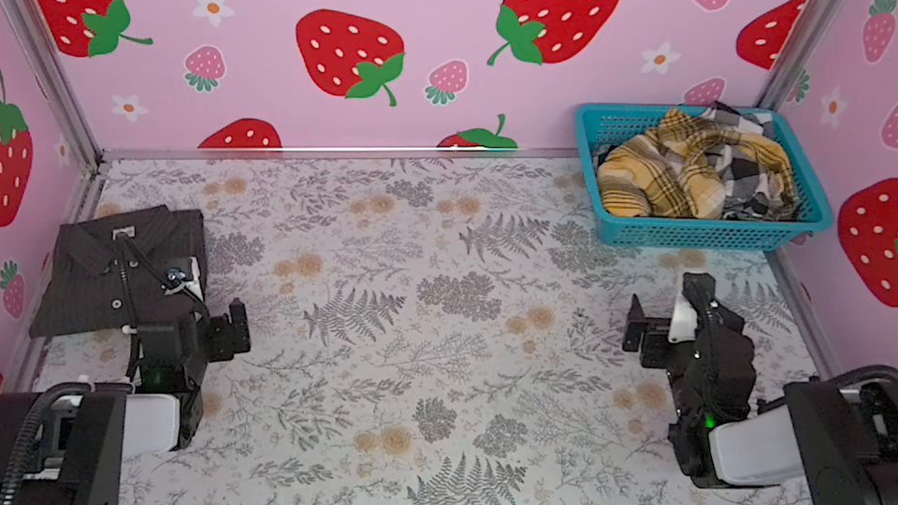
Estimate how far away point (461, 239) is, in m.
1.12
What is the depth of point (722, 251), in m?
1.10
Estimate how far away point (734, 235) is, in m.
1.05
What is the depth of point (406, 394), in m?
0.95
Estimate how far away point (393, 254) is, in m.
1.10
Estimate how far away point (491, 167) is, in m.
1.22
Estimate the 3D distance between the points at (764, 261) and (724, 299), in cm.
11.4
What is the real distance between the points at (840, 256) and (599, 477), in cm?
50.0
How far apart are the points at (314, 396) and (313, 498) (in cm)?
13.7
